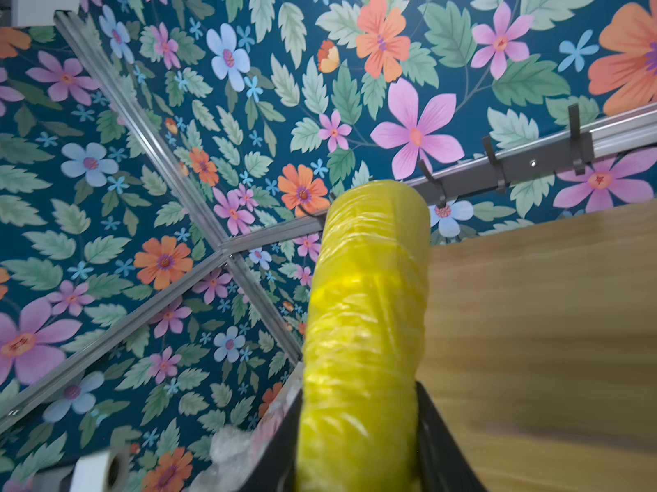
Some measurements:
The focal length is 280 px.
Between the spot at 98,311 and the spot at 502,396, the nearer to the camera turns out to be the spot at 502,396.
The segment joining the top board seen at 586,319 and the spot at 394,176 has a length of 305 mm.
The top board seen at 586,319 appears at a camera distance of 164 mm.
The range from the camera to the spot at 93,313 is 612 mm.
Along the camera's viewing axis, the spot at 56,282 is 583 mm out.
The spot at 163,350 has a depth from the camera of 684 mm.
